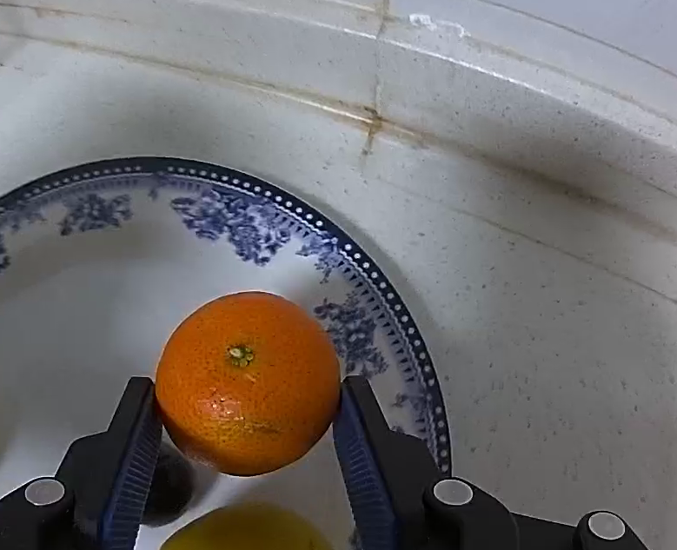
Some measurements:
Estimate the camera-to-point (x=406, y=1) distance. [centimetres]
18
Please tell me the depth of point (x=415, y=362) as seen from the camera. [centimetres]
16
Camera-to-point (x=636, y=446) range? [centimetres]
16
